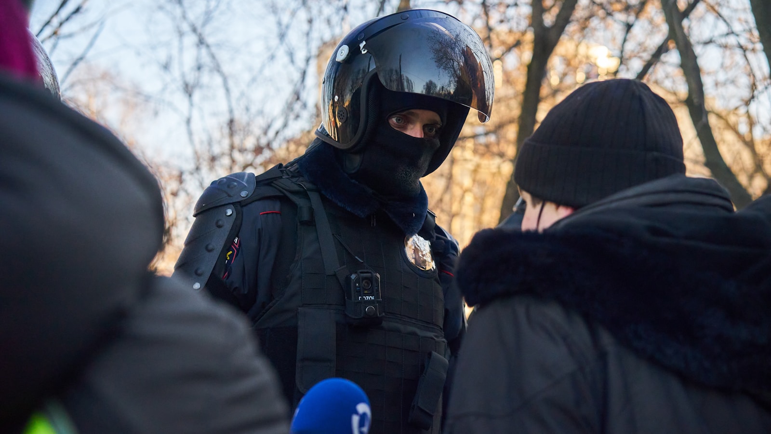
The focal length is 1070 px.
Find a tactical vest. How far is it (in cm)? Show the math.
Position in the image: (325, 321)
Edge pixels: (268, 173), (436, 432)
Apparent span = sqrt((436 - 268)**2 + (432 - 173)**2) = 309 px
Actual span ~ 52.5 cm
Distance = focal length * actual span / apparent span = 1070 * 52.5 / 309 = 181.8 cm
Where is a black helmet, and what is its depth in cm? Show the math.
Position in the image: (405, 69)
Edge pixels: (322, 96), (489, 56)
Apparent span = sqrt((489 - 322)**2 + (96 - 56)**2) = 172 px
Actual span ~ 32.2 cm
Distance = focal length * actual span / apparent span = 1070 * 32.2 / 172 = 200.3 cm
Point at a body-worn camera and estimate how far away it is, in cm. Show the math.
Position in the image: (364, 299)
Edge pixels: (364, 269), (365, 325)
Apparent span = sqrt((365 - 364)**2 + (325 - 269)**2) = 56 px
Actual span ~ 9.3 cm
Distance = focal length * actual span / apparent span = 1070 * 9.3 / 56 = 177.7 cm
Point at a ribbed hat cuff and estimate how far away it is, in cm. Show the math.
Position in the image: (587, 171)
Edge pixels: (514, 174), (684, 168)
Apparent span = sqrt((684 - 514)**2 + (174 - 168)**2) = 170 px
Actual span ~ 22.1 cm
Distance = focal length * actual span / apparent span = 1070 * 22.1 / 170 = 139.1 cm
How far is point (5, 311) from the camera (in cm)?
92.3
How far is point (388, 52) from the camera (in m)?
1.98
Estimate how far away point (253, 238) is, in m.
1.78
